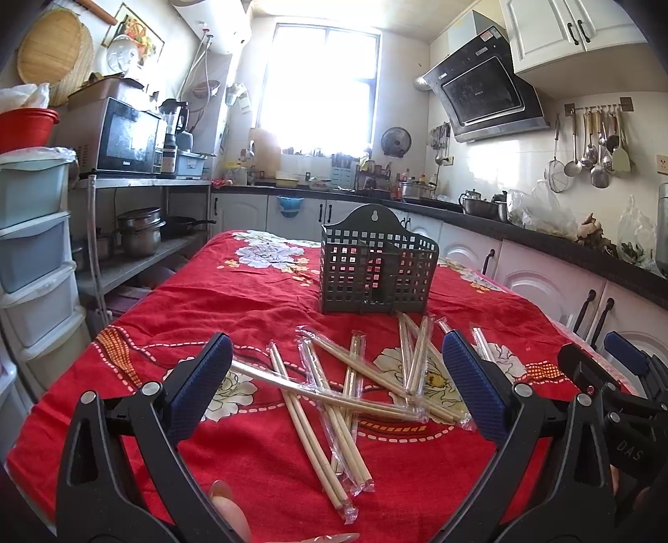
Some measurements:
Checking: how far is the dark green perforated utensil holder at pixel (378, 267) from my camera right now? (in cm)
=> The dark green perforated utensil holder at pixel (378, 267) sits about 37.5 centimetres away.
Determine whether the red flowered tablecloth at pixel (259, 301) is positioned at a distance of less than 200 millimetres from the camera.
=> No
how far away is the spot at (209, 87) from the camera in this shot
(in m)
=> Roughly 1.487 metres from the viewpoint.
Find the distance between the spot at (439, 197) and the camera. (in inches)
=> 71.1 inches, roughly.
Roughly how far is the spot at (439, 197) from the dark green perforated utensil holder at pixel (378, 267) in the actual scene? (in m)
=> 1.695 metres
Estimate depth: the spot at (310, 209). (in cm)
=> Maybe 175.4 centimetres.
